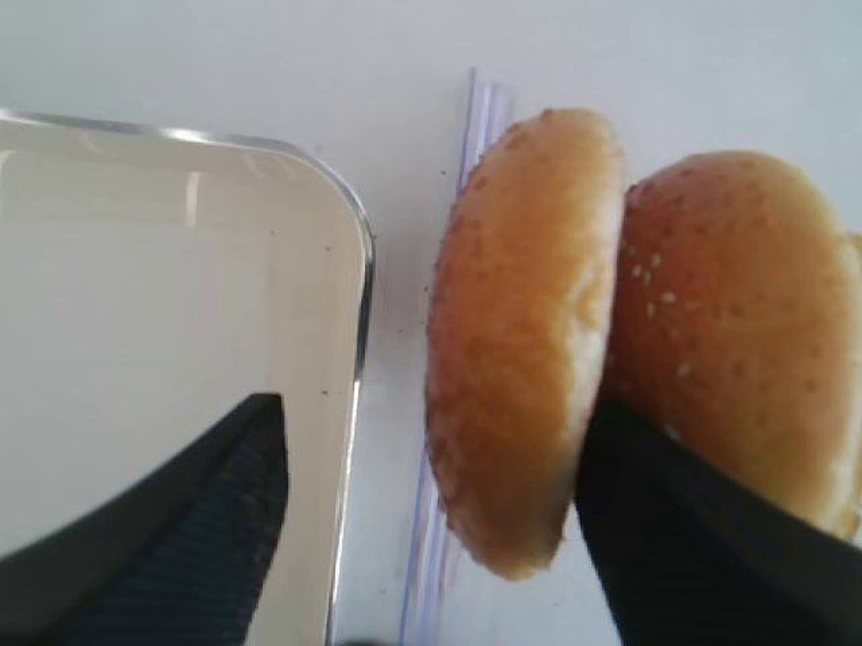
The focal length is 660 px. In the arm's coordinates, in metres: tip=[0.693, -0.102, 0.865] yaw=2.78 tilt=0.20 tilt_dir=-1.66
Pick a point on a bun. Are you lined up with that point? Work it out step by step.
Bun: at (519, 322)
Going straight down, the gripper lands at: (432, 436)
Gap right in the image: about 0.014 m
Gap up in the image: about 0.026 m
Image right, in the arm's axes = (cos(yaw), sin(yaw)) = (cos(2.78), sin(2.78)) = (-0.935, 0.354)
Image up, in the arm's axes = (-sin(yaw), cos(yaw)) = (-0.354, -0.935)
Move = gap right * image right + gap up * image up = 0.014 * (-0.935, 0.354) + 0.026 * (-0.354, -0.935) = (-0.022, -0.019) m
New position = tip + move = (0.693, -0.102) + (-0.022, -0.019) = (0.671, -0.121) m
Distance to move = sqrt((-0.022)^2 + (-0.019)^2) = 0.029 m
Lined up (within 0.02 m)? 0.029 >= 0.02, so no
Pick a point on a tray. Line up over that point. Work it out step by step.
Tray: at (186, 269)
Going straight down, the gripper lands at: (432, 436)
Gap right in the image: about -0.074 m
Gap up in the image: about 0.020 m
Image right, in the arm's axes = (cos(yaw), sin(yaw)) = (cos(2.78), sin(2.78)) = (-0.935, 0.354)
Image up, in the arm's axes = (-sin(yaw), cos(yaw)) = (-0.354, -0.935)
Move = gap right * image right + gap up * image up = -0.074 * (-0.935, 0.354) + 0.020 * (-0.354, -0.935) = (0.062, -0.045) m
New position = tip + move = (0.693, -0.102) + (0.062, -0.045) = (0.755, -0.147) m
Distance to move = sqrt(0.062^2 + (-0.045)^2) = 0.077 m
Lined up already (within 0.02 m)? 0.077 >= 0.02, so no
